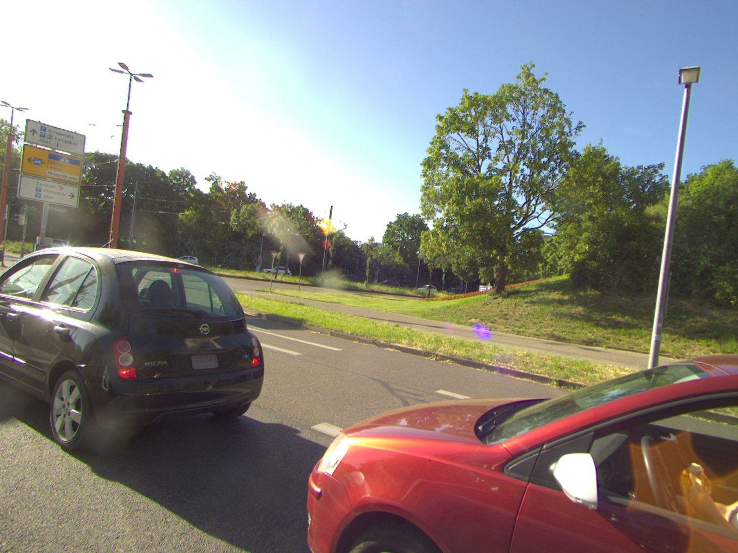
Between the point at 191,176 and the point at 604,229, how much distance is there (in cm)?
6787

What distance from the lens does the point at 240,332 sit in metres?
4.32

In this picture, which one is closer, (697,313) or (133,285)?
(133,285)

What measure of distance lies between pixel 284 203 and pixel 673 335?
3801 cm

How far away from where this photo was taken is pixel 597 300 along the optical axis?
64.9 ft

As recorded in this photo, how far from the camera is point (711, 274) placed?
1752 centimetres

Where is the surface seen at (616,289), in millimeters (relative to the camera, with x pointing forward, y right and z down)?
(19559, 10854, 540)

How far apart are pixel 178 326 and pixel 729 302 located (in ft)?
66.0

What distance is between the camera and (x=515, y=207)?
757 inches

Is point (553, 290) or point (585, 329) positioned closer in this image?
point (585, 329)

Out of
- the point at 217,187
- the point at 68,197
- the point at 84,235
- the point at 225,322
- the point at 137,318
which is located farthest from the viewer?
the point at 217,187

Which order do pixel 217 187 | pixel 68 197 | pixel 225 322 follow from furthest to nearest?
pixel 217 187, pixel 68 197, pixel 225 322

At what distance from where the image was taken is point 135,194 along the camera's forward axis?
64362 mm

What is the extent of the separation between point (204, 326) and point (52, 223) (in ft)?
237

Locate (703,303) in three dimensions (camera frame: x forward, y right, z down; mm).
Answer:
(17279, 13068, 1022)

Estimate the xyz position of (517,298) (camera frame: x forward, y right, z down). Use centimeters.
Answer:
(2302, 763, 107)

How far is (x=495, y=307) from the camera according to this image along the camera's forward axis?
874 inches

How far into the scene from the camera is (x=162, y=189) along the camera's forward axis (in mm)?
65651

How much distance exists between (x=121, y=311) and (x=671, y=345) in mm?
16363

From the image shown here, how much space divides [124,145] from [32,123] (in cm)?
1031

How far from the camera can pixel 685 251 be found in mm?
18466

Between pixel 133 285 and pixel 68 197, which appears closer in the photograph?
pixel 133 285

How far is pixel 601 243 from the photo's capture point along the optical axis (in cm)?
2094
